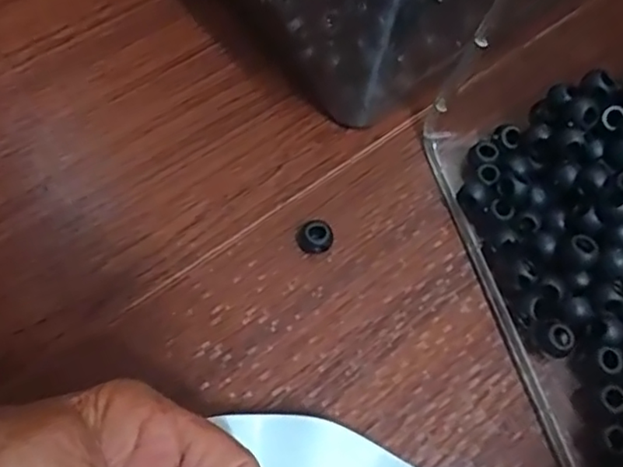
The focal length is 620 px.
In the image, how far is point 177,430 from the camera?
196mm

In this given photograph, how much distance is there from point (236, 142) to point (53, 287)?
11.4cm

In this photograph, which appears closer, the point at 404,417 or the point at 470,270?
the point at 404,417

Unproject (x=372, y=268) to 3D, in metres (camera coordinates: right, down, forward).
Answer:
(0.029, 0.017, 0.296)

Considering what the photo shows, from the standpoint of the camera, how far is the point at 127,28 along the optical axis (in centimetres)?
34.2

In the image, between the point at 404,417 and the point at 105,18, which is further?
the point at 105,18

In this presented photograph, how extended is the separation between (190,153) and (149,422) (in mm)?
158

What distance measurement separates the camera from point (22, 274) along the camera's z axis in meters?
0.286

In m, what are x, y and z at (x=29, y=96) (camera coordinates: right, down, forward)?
(-0.150, -0.073, 0.324)

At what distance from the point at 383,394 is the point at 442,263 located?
0.231ft

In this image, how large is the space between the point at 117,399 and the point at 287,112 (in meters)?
0.183

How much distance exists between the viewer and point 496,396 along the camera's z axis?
27.5 cm

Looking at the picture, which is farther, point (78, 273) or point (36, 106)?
point (36, 106)

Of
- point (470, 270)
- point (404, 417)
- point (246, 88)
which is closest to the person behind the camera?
point (404, 417)

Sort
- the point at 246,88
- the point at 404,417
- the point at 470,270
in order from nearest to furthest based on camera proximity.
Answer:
the point at 404,417 → the point at 470,270 → the point at 246,88

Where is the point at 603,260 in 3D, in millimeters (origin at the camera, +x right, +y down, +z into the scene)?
(129, 12, 277)

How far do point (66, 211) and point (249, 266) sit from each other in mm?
94

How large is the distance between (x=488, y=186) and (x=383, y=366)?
0.098 metres

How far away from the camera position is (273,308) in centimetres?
28.6

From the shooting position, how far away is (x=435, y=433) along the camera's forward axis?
0.268 meters

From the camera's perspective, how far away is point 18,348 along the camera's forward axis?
27.2cm

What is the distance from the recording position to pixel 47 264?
289 mm

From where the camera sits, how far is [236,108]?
328 millimetres
